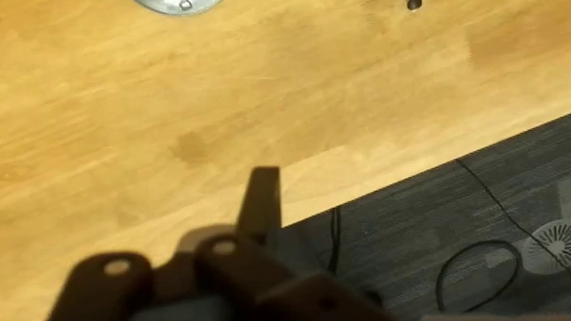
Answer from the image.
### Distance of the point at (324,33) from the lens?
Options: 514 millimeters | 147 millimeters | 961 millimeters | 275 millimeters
514 millimeters

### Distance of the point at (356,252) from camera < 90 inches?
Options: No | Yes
Yes

